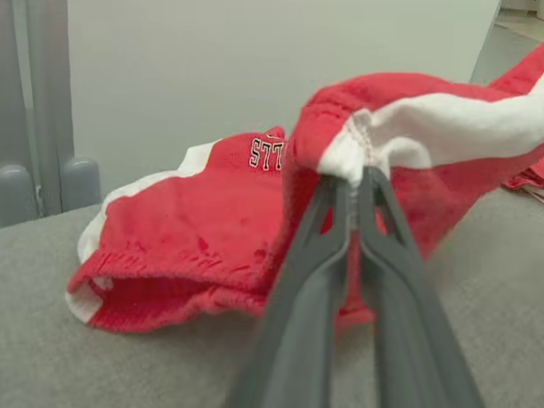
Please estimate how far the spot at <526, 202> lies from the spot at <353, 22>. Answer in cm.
46.5 cm
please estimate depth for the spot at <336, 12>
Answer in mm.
670 mm
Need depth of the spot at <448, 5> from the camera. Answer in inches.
32.5 in
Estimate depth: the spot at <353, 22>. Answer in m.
0.702 m
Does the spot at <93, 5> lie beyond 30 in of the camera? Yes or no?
No
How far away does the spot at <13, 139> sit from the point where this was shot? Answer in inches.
20.7 in
